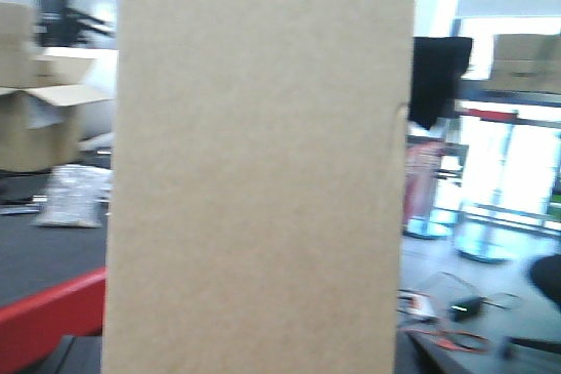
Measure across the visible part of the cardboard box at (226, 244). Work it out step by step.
Actual size ≈ 4.7 cm
Endpoints: (109, 238), (399, 253)
Size in pixels = sqrt((399 - 109)^2 + (253 - 238)^2) = 290 px
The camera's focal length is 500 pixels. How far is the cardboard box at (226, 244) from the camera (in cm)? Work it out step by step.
Distance from the camera = focal length * actual size / size in pixels = 500 * 4.7 / 290 = 8.1 cm
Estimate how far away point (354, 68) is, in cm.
8.1
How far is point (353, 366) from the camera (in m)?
0.081
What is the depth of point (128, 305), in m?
0.082
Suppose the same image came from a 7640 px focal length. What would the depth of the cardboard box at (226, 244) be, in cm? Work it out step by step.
Distance from the camera = focal length * actual size / size in pixels = 7640 * 4.7 / 290 = 123.8 cm
